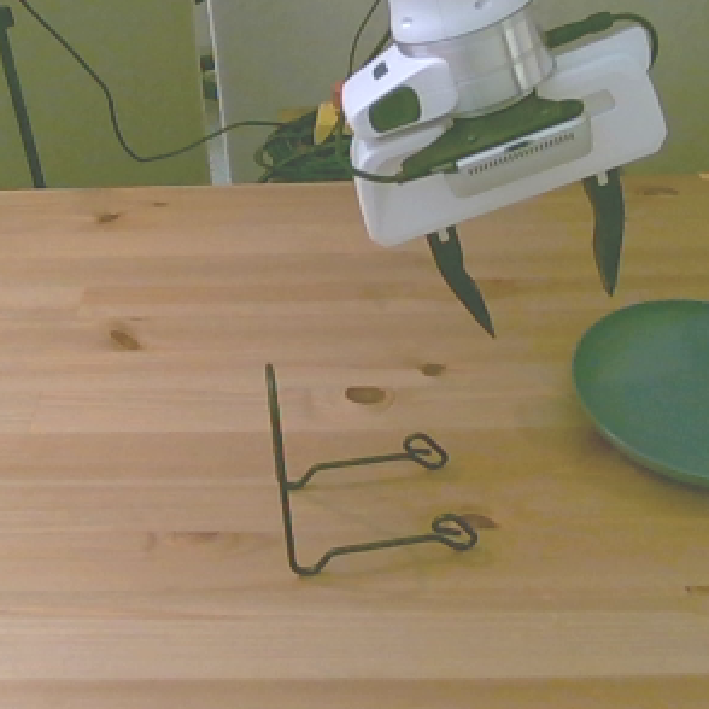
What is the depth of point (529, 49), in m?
0.544
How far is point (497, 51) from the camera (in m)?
0.535
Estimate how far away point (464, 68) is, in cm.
53.9
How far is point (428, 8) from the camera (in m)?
0.529
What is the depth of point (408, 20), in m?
0.542
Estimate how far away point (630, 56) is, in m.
0.566
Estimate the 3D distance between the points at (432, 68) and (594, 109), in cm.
11.3
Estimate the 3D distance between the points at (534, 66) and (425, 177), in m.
0.096
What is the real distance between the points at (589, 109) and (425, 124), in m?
0.105
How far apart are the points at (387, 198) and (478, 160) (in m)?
0.062
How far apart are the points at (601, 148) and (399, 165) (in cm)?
12.8
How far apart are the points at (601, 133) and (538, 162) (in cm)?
4.2
